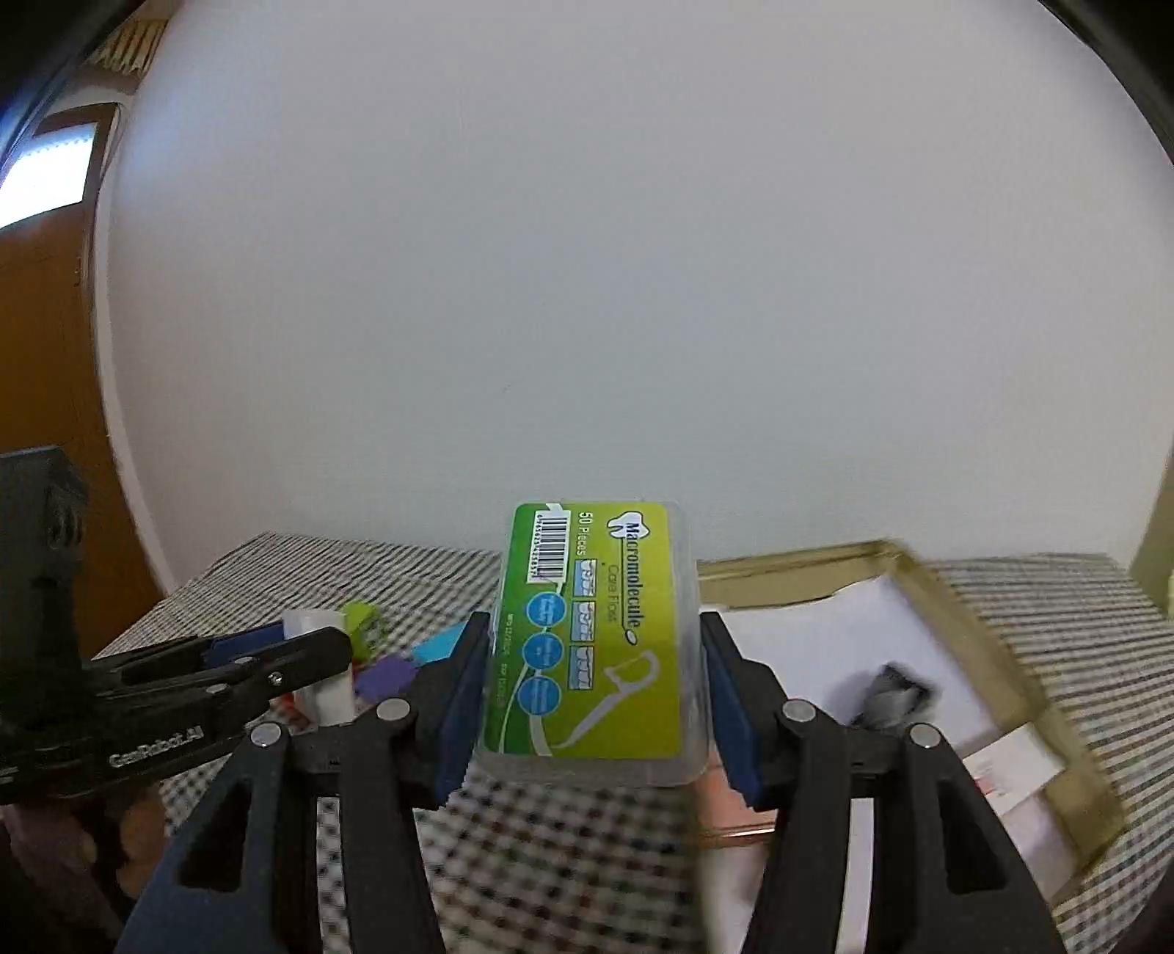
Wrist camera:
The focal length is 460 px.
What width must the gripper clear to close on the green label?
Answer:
1.7 inches
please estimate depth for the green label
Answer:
3.9 inches
